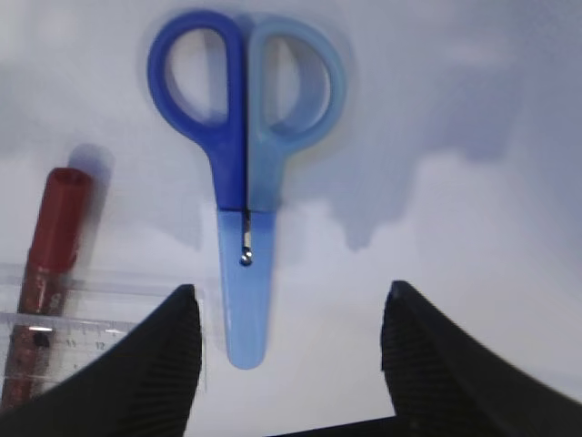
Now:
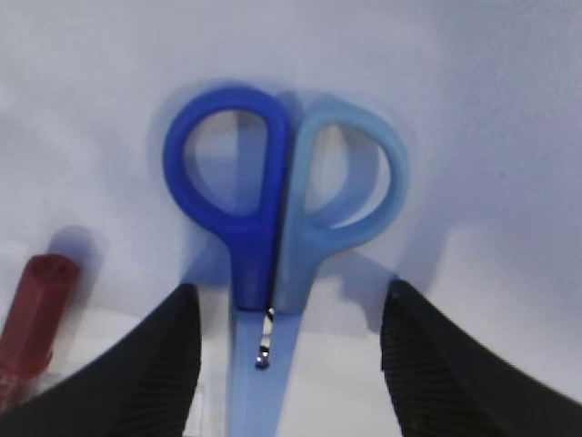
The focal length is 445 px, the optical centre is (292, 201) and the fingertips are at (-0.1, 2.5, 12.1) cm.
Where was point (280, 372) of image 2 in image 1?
[262, 268]
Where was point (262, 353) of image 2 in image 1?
[245, 253]
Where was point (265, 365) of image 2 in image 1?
[248, 263]
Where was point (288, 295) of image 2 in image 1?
[259, 195]
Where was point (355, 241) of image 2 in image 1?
[306, 143]
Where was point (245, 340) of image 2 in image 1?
[229, 239]
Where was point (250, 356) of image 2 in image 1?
[235, 254]
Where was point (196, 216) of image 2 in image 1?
[180, 129]
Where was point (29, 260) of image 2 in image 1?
[52, 172]
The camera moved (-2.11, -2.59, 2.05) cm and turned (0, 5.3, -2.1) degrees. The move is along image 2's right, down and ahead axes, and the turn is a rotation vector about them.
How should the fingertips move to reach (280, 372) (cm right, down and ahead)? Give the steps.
Same point in image 1: (262, 268)
Lens distortion: small
Without the rotation = (262, 268) rotated by (0, -5.3, 2.1) degrees = (218, 267)
Disparity in y = 267 - 372 = -105 px
Pixels from centre = 267 - 201 = 66 px
Depth = (focal length * move down - pixels from centre * move ahead) / disparity = (445 * (-2.59) - 66 * 2.05) / (-105) = (-1152.55 - 135.3) / (-105) = -1287.85 / (-105) = 12.3 cm
Right of the camera = (x - centre x) * depth / focal length = (280 - 292) * 12.3 / 445 = -0.3 cm
Down from the camera = (y - centre y) * depth / focal length = (372 - 201) * 12.3 / 445 = 4.7 cm
Offset = (right, down, depth) - fingertips = (-0.3, 4.7, 12.3) - (-0.1, 2.5, 12.1) = (-0.2, 2.2, 0.2) cm
Between the fingers? no
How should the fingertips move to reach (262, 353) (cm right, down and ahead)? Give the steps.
Same point in image 1: (245, 253)
Lens distortion: small
Without the rotation = (245, 253) rotated by (0, -5.3, 2.1) degrees = (201, 251)
Disparity in y = 251 - 353 = -102 px
Pixels from centre = 251 - 201 = 50 px
Depth = (focal length * move down - pixels from centre * move ahead) / disparity = (445 * (-2.59) - 50 * 2.05) / (-102) = (-1152.55 - 102.5) / (-102) = -1255.05 / (-102) = 12.3 cm
Right of the camera = (x - centre x) * depth / focal length = (262 - 292) * 12.3 / 445 = -0.8 cm
Down from the camera = (y - centre y) * depth / focal length = (353 - 201) * 12.3 / 445 = 4.2 cm
Offset = (right, down, depth) - fingertips = (-0.8, 4.2, 12.3) - (-0.1, 2.5, 12.1) = (-0.7, 1.7, 0.2) cm
Between the fingers? maybe
